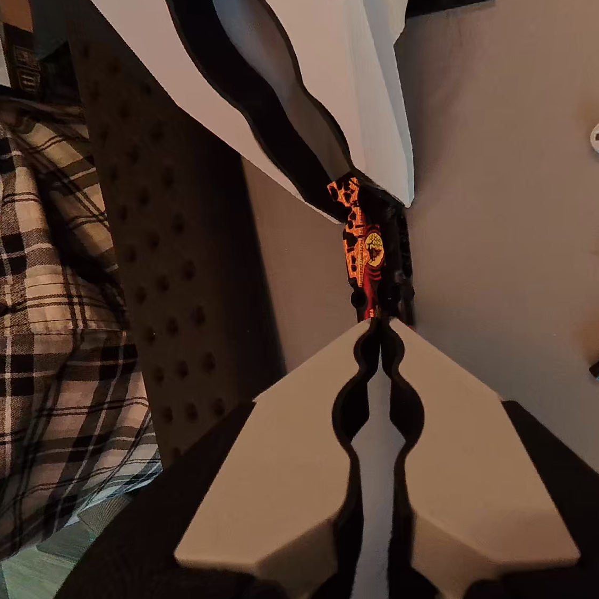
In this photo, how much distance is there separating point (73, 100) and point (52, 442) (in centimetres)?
45.9

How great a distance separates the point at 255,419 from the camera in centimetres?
9.0

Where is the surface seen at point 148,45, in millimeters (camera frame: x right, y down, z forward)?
(-38, -68, 140)

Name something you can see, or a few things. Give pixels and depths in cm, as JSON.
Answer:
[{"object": "panel", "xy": [366, 249], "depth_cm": 15.2}]

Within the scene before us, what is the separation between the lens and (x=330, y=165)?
0.589 ft

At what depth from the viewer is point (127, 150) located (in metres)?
0.250

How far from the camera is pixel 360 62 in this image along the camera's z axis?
11.3cm

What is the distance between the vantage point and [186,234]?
0.717 feet

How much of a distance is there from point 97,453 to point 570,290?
33.9cm

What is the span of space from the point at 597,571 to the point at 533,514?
12 mm

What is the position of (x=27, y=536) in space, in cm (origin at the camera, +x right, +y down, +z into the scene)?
(-19.2, 17.6, 33.0)

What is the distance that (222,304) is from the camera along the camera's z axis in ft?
0.665

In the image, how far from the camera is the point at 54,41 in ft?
1.825

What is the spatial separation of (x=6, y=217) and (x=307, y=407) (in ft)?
0.923

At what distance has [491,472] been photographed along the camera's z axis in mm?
69
